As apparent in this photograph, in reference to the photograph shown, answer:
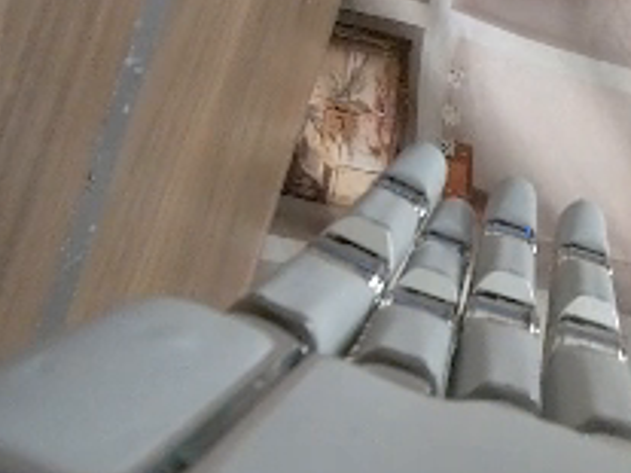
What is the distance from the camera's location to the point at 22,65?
0.252 meters

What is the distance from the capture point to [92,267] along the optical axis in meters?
0.333

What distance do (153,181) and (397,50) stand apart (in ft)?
0.813

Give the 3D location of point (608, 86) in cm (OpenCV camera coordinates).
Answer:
(22.8, -11.4, 51.2)

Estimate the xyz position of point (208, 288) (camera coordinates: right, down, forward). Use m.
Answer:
(-0.057, 0.030, 0.479)

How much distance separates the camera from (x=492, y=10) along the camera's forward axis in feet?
1.733

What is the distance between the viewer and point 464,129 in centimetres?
52.8

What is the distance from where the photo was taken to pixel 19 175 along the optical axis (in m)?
0.269

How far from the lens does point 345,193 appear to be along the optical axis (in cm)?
55.6

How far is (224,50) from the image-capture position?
38.3 cm

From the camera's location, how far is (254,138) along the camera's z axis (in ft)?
1.544

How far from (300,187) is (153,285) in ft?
0.607

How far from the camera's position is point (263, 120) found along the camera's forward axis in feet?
1.557

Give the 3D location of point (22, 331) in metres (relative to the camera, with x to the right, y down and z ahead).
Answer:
(-0.093, 0.031, 0.297)
